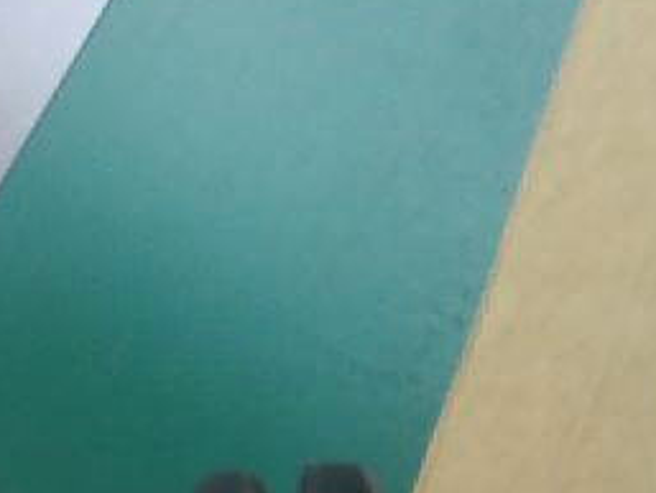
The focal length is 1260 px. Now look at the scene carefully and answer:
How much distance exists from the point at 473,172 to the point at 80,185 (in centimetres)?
22.1

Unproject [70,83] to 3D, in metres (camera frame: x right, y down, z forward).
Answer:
(-0.135, -0.086, 0.656)

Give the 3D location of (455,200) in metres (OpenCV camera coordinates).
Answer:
(0.051, -0.018, 0.505)

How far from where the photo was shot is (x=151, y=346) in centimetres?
57.1

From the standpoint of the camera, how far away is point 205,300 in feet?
1.841

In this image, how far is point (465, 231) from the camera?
1.635ft

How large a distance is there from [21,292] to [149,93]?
11.9 centimetres

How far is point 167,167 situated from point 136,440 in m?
0.131

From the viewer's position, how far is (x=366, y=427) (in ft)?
1.629

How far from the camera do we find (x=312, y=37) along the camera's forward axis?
0.572 m

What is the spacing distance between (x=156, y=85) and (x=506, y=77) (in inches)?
7.56

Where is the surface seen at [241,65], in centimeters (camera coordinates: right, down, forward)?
(-4.1, -8.6, 59.2)

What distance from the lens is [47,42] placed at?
188.8 centimetres

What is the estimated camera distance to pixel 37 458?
0.590m

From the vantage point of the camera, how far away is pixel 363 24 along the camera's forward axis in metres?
0.558

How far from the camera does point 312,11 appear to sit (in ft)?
1.891
